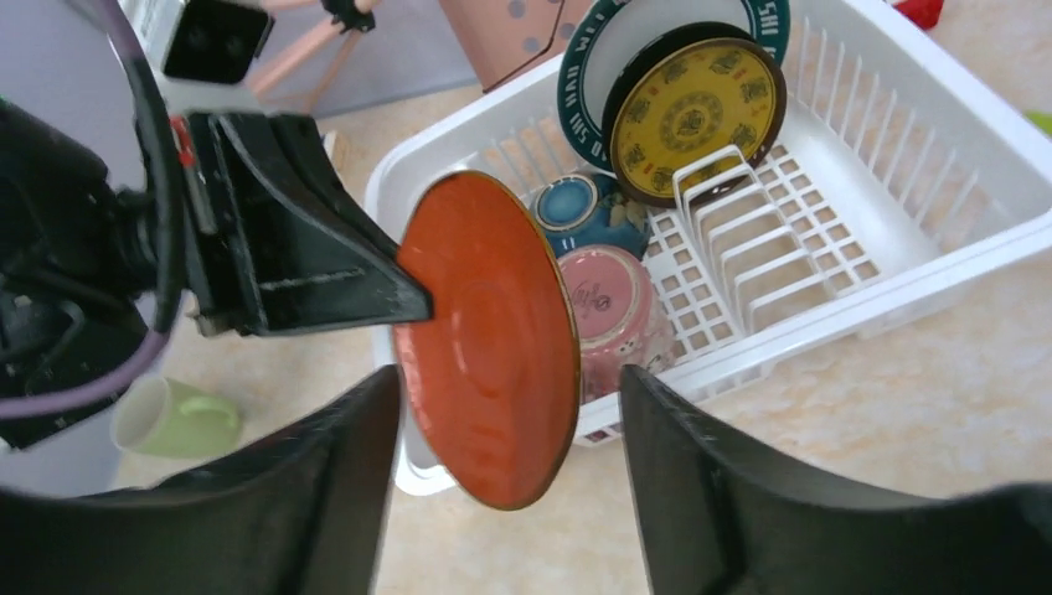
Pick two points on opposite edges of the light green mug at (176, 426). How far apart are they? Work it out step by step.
Real size ~ 8.2 cm
Endpoints: (171, 459), (184, 383)
Size in the image = sqrt((184 - 171)**2 + (459 - 383)**2) = 77 px
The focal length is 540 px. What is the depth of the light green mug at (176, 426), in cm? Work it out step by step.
Distance from the camera = focal length * real size / size in the image = 540 * 8.2 / 77 = 57.5 cm
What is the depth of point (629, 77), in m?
0.421
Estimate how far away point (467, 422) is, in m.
0.207
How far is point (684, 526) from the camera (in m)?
0.101
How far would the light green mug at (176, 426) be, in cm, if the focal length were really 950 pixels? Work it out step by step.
Distance from the camera = focal length * real size / size in the image = 950 * 8.2 / 77 = 101.2 cm
